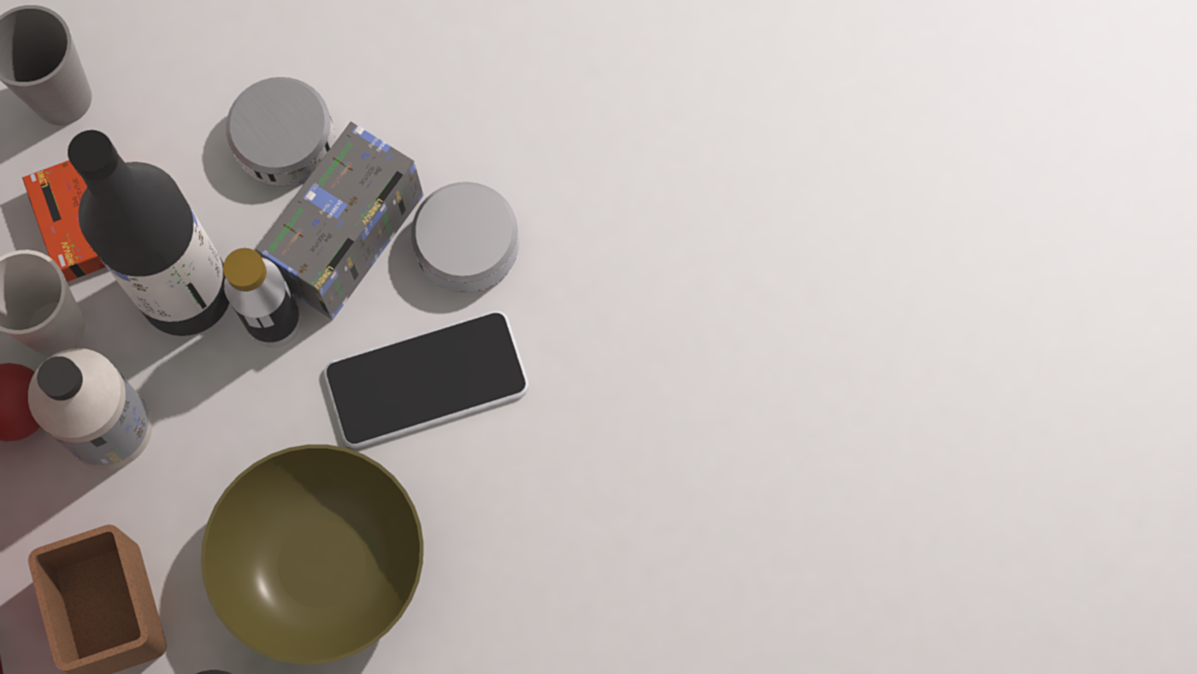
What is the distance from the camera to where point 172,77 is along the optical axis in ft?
5.513

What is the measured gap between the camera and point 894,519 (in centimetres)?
156.4

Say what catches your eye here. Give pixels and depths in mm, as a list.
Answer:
- bottle (261, 298): 1510 mm
- bin (97, 602): 1551 mm

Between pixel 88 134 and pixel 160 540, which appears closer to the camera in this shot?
pixel 88 134

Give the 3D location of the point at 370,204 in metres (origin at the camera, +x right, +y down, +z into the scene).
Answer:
(-0.177, -0.103, 1.562)

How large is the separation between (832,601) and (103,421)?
1.856 feet

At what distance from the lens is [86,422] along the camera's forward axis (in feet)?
4.851

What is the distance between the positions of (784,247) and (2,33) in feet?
2.120

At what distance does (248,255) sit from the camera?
1490mm

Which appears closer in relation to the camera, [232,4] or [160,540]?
[160,540]

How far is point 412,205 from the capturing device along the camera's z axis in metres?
1.635

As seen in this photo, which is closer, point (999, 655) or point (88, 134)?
point (88, 134)

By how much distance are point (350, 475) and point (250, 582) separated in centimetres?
11.1

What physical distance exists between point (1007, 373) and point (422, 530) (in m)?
0.478

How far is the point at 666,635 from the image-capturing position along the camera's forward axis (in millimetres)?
1540

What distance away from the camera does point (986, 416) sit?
158.6 cm

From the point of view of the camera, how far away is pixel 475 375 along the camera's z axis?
1.594 metres

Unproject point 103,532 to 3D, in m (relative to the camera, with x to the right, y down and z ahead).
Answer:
(-0.371, 0.146, 1.506)
